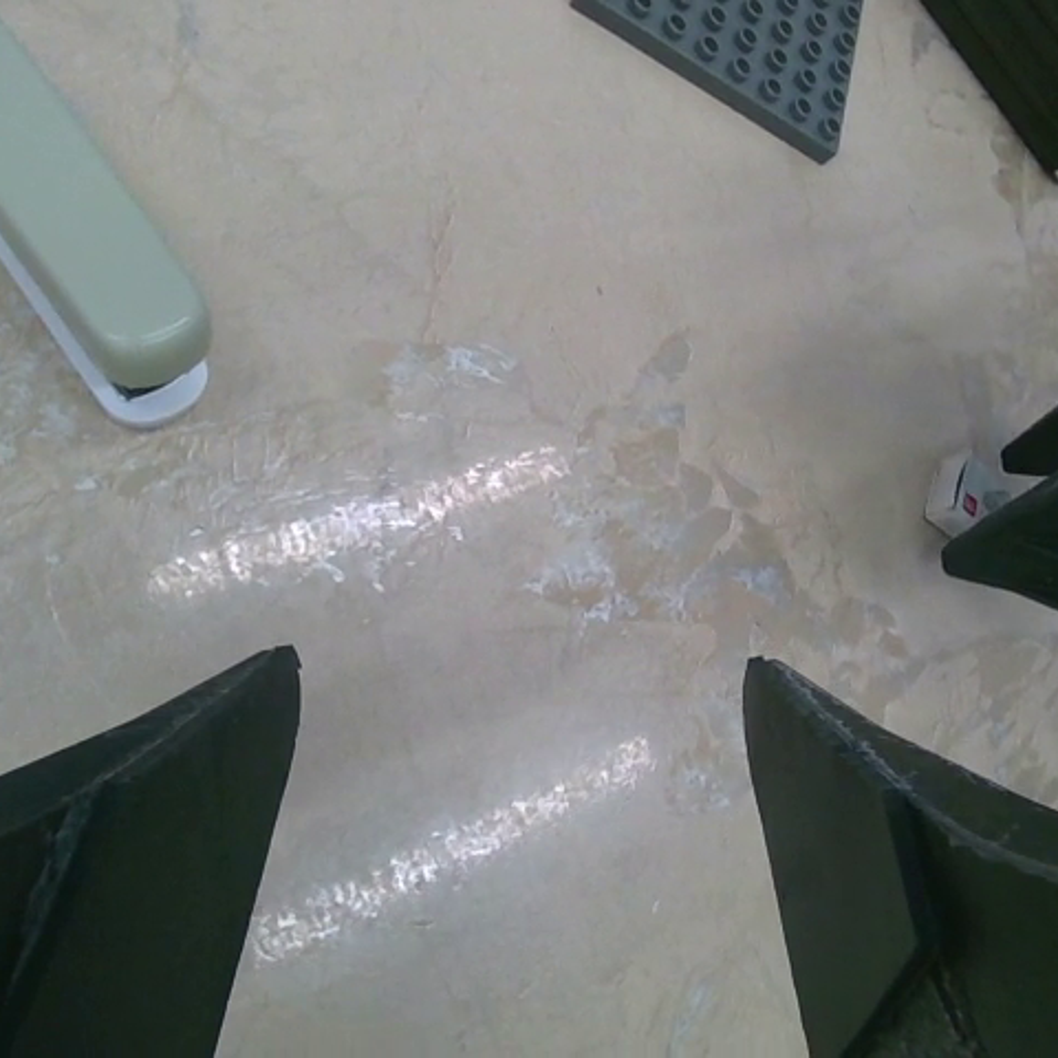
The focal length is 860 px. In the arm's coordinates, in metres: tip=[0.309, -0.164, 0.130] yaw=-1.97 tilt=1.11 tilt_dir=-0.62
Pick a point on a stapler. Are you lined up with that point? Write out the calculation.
Stapler: pixel (47, 199)
Going straight down, the gripper lands at: (373, 701)
Error right in the image: about -0.091 m
Error up in the image: about 0.109 m
Image right, in the arm's axes = (cos(yaw), sin(yaw)) = (cos(-1.97), sin(-1.97)) = (-0.389, -0.921)
Image up, in the arm's axes = (-sin(yaw), cos(yaw)) = (0.921, -0.389)
Move = error right * image right + error up * image up = -0.091 * (-0.389, -0.921) + 0.109 * (0.921, -0.389) = (0.136, 0.041) m
Goal = tip + move = (0.309, -0.164) + (0.136, 0.041) = (0.445, -0.123) m
Distance to move = sqrt(0.136^2 + 0.041^2) = 0.142 m
Lined up (within 0.02 m)? 0.142 >= 0.02, so no
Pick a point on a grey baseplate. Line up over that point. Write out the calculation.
Grey baseplate: pixel (730, 45)
Going straight down, the gripper lands at: (373, 701)
Error right in the image: about 0.129 m
Error up in the image: about 0.265 m
Image right, in the arm's axes = (cos(yaw), sin(yaw)) = (cos(-1.97), sin(-1.97)) = (-0.389, -0.921)
Image up, in the arm's axes = (-sin(yaw), cos(yaw)) = (0.921, -0.389)
Move = error right * image right + error up * image up = 0.129 * (-0.389, -0.921) + 0.265 * (0.921, -0.389) = (0.194, -0.222) m
Goal = tip + move = (0.309, -0.164) + (0.194, -0.222) = (0.503, -0.386) m
Distance to move = sqrt(0.194^2 + (-0.222)^2) = 0.295 m
Lined up already (within 0.02 m)? 0.295 >= 0.02, so no
